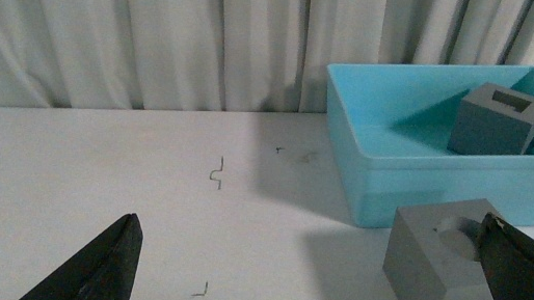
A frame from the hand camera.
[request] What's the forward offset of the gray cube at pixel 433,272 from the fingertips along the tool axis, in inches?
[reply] 5.5
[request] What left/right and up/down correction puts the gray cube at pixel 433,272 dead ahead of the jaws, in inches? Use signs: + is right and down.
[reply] 4.7, 7.1
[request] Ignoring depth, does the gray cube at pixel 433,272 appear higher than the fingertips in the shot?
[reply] no
